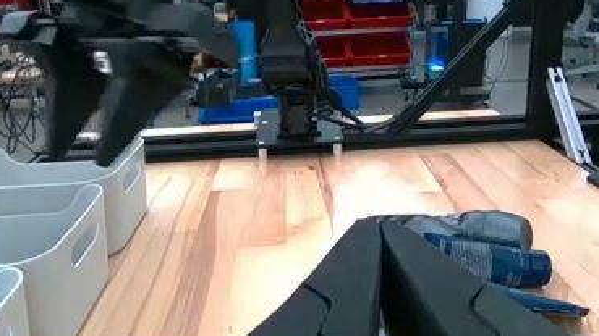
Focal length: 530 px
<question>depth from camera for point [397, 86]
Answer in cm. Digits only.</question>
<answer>394.5</answer>
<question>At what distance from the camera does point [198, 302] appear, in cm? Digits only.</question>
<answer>43.3</answer>
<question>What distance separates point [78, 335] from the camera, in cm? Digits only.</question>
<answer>40.3</answer>
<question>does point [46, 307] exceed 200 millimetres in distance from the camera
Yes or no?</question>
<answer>Yes.</answer>
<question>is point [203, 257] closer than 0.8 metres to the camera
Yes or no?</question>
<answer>Yes.</answer>
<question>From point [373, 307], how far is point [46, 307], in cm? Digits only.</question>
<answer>35.3</answer>
